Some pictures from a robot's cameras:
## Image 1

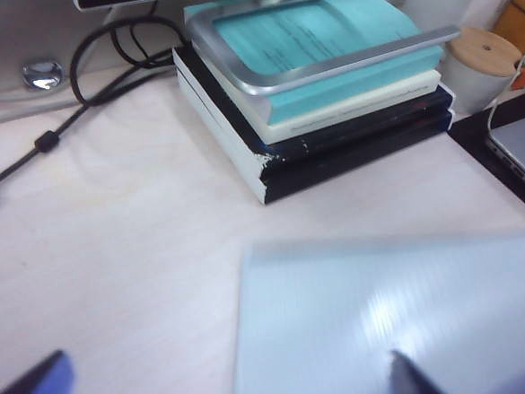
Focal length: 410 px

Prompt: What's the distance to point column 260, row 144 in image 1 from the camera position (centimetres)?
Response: 41.3 cm

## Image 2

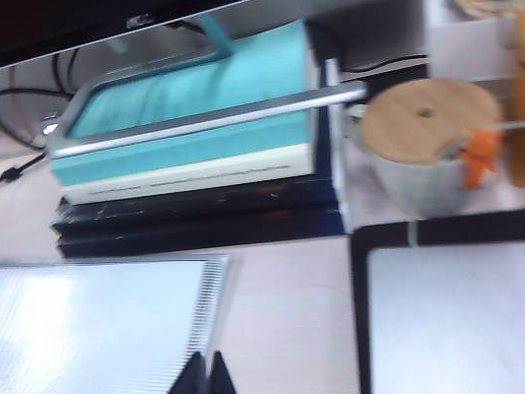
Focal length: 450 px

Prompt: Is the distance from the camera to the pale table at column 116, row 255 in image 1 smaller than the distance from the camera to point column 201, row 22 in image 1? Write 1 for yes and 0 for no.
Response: 1

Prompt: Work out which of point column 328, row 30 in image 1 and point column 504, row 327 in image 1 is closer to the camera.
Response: Point column 504, row 327 in image 1

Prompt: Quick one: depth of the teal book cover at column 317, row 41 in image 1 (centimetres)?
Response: 45.5 cm

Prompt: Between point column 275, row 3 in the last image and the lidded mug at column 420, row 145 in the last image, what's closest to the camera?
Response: The lidded mug at column 420, row 145 in the last image

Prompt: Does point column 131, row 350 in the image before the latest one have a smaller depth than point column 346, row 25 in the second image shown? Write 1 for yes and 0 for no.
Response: 1

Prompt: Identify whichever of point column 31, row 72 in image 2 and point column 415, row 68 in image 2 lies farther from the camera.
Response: Point column 31, row 72 in image 2

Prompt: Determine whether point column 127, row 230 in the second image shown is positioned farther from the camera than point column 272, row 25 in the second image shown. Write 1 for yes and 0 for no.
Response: 0

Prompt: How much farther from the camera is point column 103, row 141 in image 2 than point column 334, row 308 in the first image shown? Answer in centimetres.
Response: 5.7 cm

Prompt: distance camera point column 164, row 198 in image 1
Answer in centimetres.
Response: 41.5 cm

